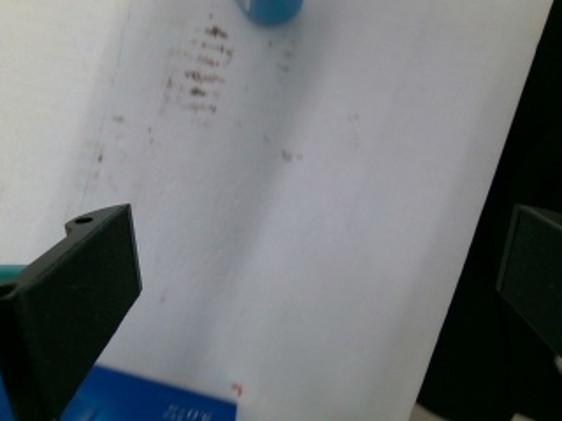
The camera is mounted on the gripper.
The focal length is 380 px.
Question: how far is it the spot at pixel <250, 30> to the spot at pixel <111, 35>
In inches, please.
Answer: 3.9 inches.

Question: Estimate the camera's range to the spot at pixel <385, 207>. In inches, please.
Answer: 11.7 inches.

Question: In this picture, how far from the camera is the spot at pixel <111, 35>, in inches?
Answer: 10.7 inches.

Question: What's the camera depth reading for the spot at pixel <309, 363>, in inches?
Answer: 11.9 inches.

